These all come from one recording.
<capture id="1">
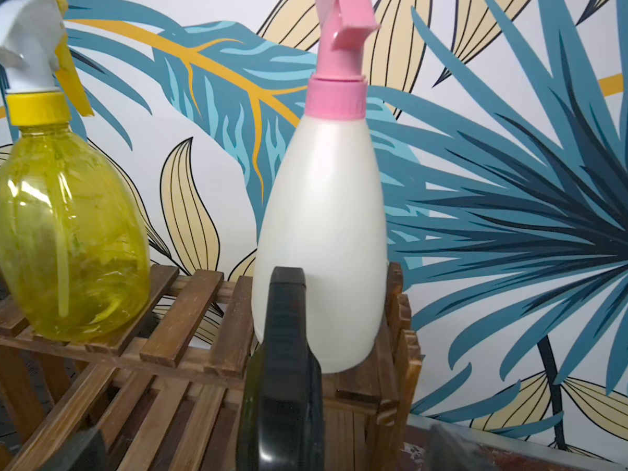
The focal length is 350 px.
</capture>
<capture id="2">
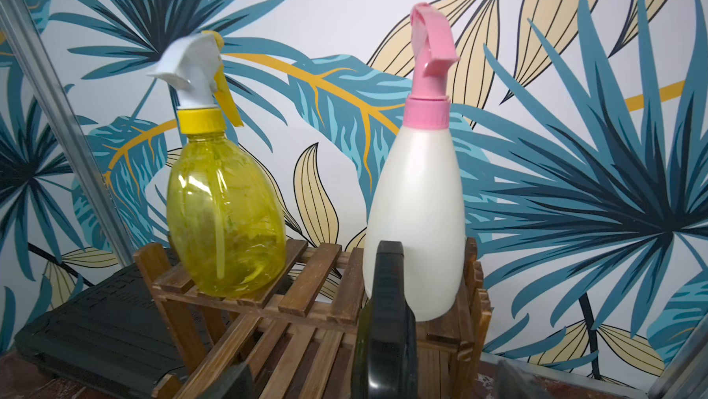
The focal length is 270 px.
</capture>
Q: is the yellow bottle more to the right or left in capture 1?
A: Left.
